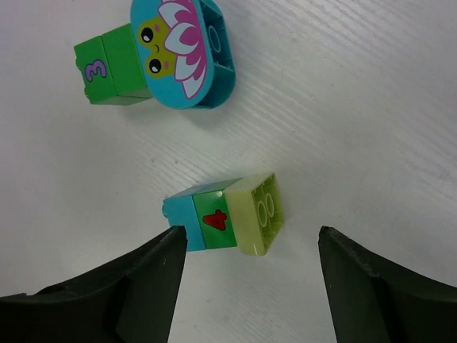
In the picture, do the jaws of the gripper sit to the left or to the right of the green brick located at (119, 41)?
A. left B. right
B
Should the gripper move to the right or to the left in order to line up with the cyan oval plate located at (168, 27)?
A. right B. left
B
